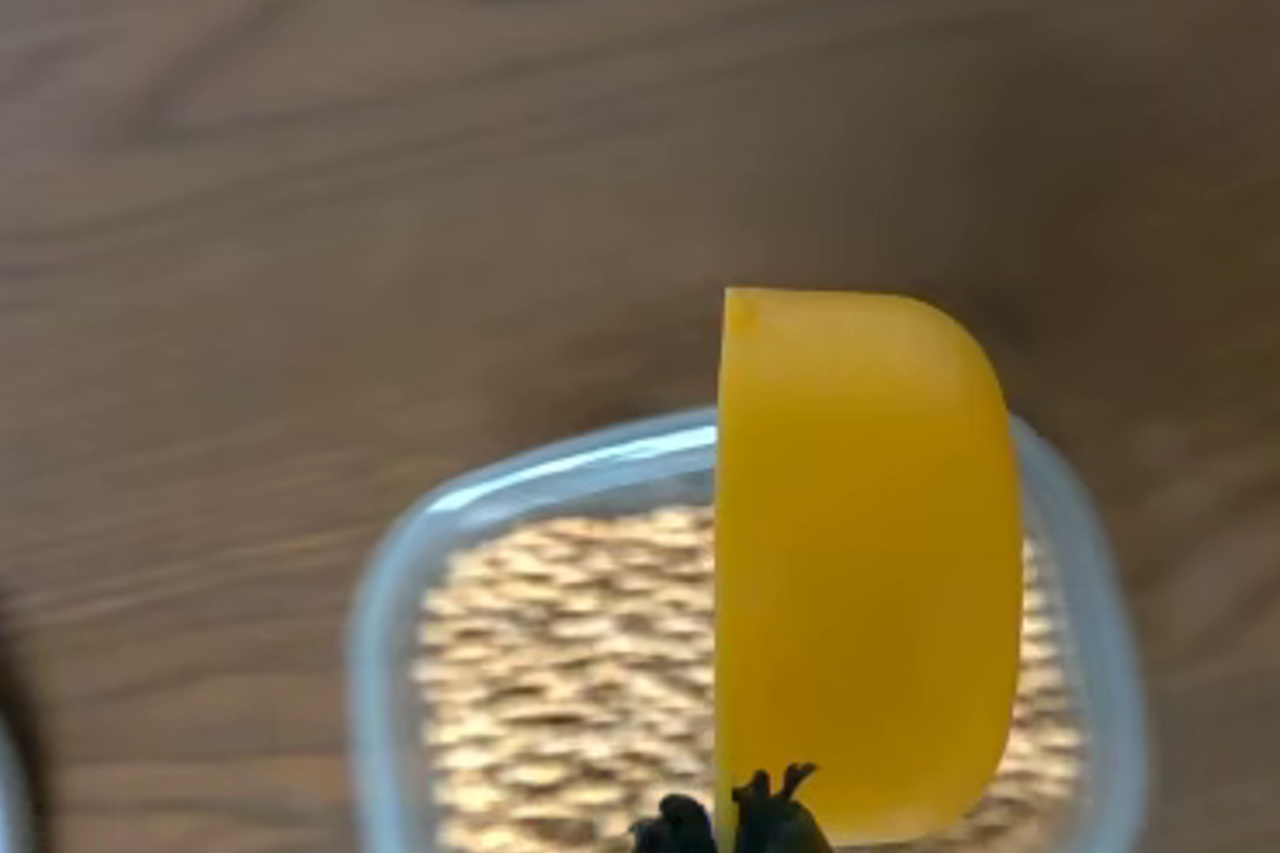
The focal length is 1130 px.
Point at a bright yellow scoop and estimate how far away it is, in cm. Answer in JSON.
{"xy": [868, 483], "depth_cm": 11.7}
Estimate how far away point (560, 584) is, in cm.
26.0
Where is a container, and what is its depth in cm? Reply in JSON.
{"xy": [629, 469], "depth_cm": 25.2}
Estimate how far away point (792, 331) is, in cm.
12.7
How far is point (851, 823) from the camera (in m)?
0.114
